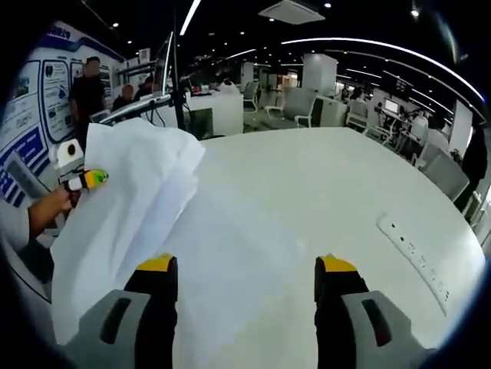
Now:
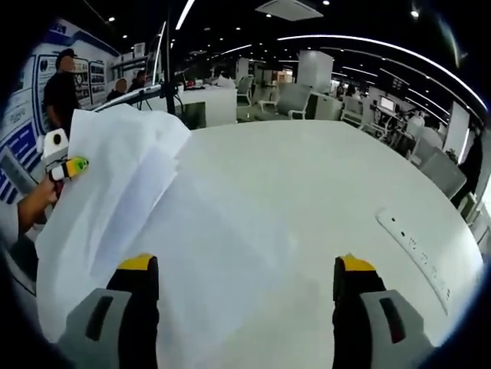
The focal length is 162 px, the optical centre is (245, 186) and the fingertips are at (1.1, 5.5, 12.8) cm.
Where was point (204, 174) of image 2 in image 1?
[220, 185]
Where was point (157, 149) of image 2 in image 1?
[178, 166]
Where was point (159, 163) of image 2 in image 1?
[180, 180]
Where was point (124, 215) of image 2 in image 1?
[149, 226]
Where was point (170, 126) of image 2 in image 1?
[186, 143]
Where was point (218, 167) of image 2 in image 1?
[232, 179]
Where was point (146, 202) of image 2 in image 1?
[170, 215]
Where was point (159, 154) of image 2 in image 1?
[180, 171]
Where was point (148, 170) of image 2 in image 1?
[170, 187]
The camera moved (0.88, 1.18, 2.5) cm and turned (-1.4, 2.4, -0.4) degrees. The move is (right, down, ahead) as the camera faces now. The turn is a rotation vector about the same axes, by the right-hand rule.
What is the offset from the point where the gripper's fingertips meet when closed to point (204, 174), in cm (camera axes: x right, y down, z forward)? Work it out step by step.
In image 1: (220, 185)
Lens distortion: small
Without the rotation = (220, 185) rotated by (1.4, -2.4, 0.4) degrees = (213, 181)
Shift in x = 213 - 204 = 9 px, too small to triangulate
Depth by eye ≈ 26.3 cm
Right of the camera ≈ -6.9 cm
Down from the camera ≈ -2.1 cm
Offset = (right, down, depth) - fingertips = (-6.9, -2.1, 26.3) - (1.1, 5.5, 12.8) = (-8.0, -7.6, 13.5) cm
Between the fingers? no
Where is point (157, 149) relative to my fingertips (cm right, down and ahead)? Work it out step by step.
In image 1: (178, 166)
Lens distortion: too large to triangulate
Depth by eye ≈ 16.3 cm
Right of the camera ≈ -10.2 cm
Down from the camera ≈ -4.3 cm
Offset = (right, down, depth) - fingertips = (-10.2, -4.3, 16.3) - (1.1, 5.5, 12.8) = (-11.3, -9.8, 3.5) cm
Between the fingers? no
